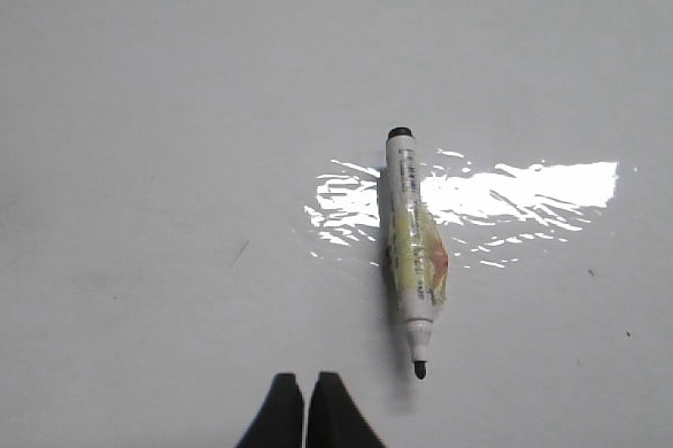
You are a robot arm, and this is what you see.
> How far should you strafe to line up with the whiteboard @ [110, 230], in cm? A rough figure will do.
Should be 10 cm to the left.
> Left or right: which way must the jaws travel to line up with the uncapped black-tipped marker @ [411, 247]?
Right, judging by the image.
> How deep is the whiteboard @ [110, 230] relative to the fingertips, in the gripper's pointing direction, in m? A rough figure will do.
0.19 m forward.
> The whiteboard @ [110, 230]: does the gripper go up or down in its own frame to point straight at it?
It's down.
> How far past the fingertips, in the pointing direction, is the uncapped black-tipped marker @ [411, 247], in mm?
Estimated 154 mm.
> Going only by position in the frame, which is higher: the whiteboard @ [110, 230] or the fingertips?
In the frame, the whiteboard @ [110, 230] appears higher than the fingertips.
